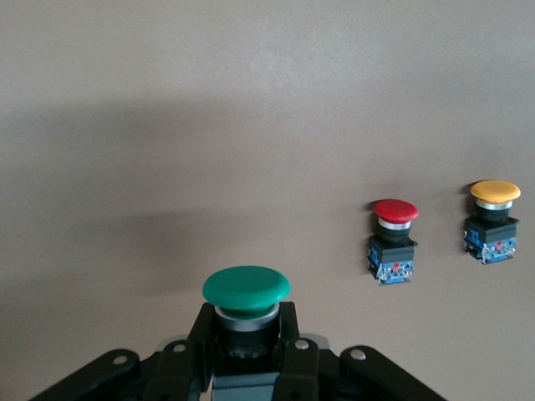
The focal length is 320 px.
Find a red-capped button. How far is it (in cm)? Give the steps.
Pixel: (394, 210)
Opposite edges: (374, 211), (418, 211)
Size in pixels = 418 − 374 = 44 px
True size ≈ 3.7 cm
Depth = focal length × true size ÷ size in pixels = 320 × 3.7 ÷ 44 = 26.9 cm
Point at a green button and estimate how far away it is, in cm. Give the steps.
Pixel: (244, 290)
Opposite edges: (202, 290), (289, 290)
Size in pixels = 289 − 202 = 87 px
True size ≈ 3.7 cm
Depth = focal length × true size ÷ size in pixels = 320 × 3.7 ÷ 87 = 13.6 cm
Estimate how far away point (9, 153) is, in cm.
25.7
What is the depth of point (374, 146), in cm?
29.2
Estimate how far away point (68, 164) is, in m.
0.265
